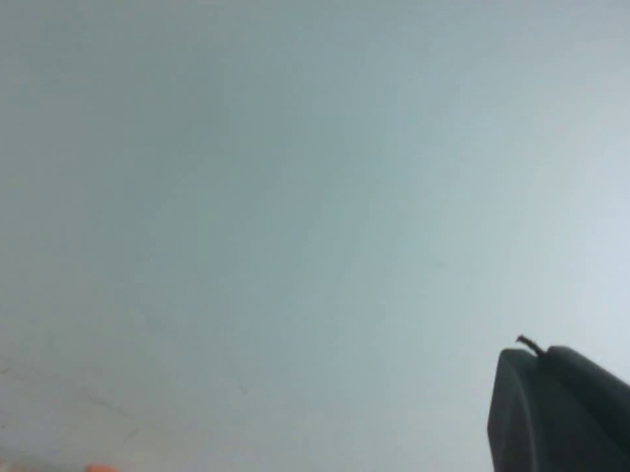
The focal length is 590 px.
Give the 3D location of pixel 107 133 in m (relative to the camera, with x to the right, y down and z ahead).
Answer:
(-0.194, -0.096, 0.553)

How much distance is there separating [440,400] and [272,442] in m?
0.202

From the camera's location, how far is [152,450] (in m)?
0.635

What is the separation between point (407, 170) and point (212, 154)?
0.674ft

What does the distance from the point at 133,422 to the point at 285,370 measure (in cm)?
16.9

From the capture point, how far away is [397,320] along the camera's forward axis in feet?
2.178

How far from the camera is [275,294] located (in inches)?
24.53

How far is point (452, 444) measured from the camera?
2.361 feet

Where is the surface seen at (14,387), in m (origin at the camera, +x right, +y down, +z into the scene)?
(-0.298, 0.150, 0.585)

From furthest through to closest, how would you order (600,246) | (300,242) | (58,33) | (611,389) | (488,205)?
(600,246) > (488,205) > (300,242) > (58,33) > (611,389)

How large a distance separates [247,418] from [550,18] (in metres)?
0.539

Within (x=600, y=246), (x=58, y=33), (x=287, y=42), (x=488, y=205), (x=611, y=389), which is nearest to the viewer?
(x=611, y=389)

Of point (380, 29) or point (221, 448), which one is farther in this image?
point (221, 448)

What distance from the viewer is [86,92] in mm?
542

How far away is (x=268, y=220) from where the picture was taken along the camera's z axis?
60.4 centimetres

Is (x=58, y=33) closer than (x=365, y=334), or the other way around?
(x=58, y=33)

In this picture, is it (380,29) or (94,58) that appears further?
(380,29)

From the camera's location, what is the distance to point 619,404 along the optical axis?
0.312ft

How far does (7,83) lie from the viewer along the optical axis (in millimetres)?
526

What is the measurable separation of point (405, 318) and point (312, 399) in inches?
5.42

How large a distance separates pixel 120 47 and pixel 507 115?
0.399 m

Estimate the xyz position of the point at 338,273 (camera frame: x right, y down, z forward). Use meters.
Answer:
(0.026, 0.040, 0.635)

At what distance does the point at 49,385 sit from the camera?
592mm
